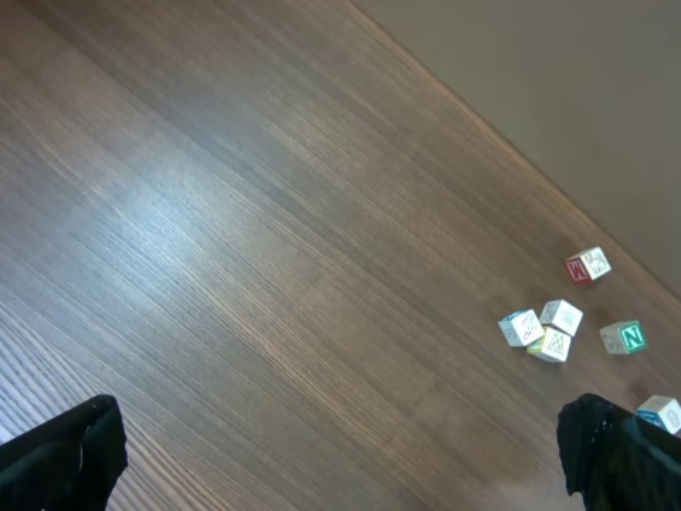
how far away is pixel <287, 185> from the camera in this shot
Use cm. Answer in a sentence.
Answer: Its depth is about 50 centimeters.
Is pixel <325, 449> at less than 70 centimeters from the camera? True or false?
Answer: true
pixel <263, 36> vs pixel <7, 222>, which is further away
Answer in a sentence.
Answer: I'd go with pixel <263, 36>.
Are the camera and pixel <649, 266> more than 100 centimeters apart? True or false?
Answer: false
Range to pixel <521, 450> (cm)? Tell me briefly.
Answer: Roughly 48 centimeters.
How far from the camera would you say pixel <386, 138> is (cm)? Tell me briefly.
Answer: Approximately 54 centimeters.
